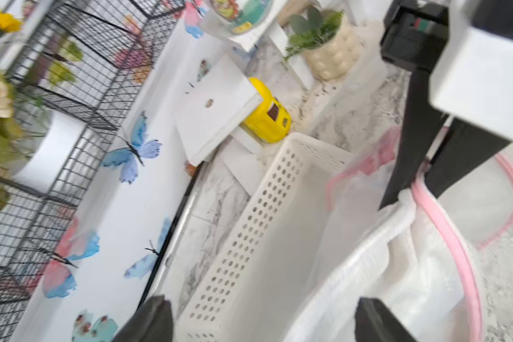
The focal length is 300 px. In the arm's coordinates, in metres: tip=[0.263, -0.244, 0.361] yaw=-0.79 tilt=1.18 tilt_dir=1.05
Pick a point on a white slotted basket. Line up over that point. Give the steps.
White slotted basket: at (243, 304)
Where the gripper would land: (328, 329)
Offset right in the image ≈ -0.255 m
Offset up in the image ≈ 0.072 m
Image right, in the arm's axes = (cos(yaw), sin(yaw)) = (cos(-0.79), sin(-0.79)) = (0.704, -0.710)
Image up, in the arm's axes = (-sin(yaw), cos(yaw)) = (0.710, 0.704)
Move = offset right × image right + offset up × image up = -0.255 × (0.704, -0.710) + 0.072 × (0.710, 0.704) = (-0.128, 0.232) m
Goal = tip + move = (0.263, -0.244) + (-0.128, 0.232) = (0.135, -0.012) m
Distance to move = √((-0.128)² + 0.232²) = 0.265 m
Lined up before moving (within 0.02 m)? 0.265 ≥ 0.02, so no
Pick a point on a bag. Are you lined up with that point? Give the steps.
Bag: at (397, 254)
Where the gripper would land: (328, 329)
Offset right in the image ≈ 0.032 m
Offset up in the image ≈ 0.030 m
Image right, in the arm's axes = (cos(yaw), sin(yaw)) = (cos(-0.79), sin(-0.79)) = (0.704, -0.710)
Image up, in the arm's axes = (-sin(yaw), cos(yaw)) = (0.710, 0.704)
Move = offset right × image right + offset up × image up = 0.032 × (0.704, -0.710) + 0.030 × (0.710, 0.704) = (0.044, -0.002) m
Goal = tip + move = (0.263, -0.244) + (0.044, -0.002) = (0.307, -0.246) m
Distance to move = √(0.044² + (-0.002)²) = 0.044 m
Lined up (within 0.02 m)? 0.044 ≥ 0.02, so no
